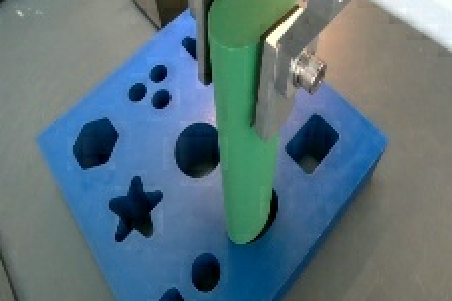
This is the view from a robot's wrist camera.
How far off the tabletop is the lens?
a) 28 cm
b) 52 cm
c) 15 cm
a)
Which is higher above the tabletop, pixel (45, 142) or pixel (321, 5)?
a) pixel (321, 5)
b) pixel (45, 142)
a)
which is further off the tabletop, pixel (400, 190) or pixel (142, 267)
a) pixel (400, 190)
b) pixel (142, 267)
b)
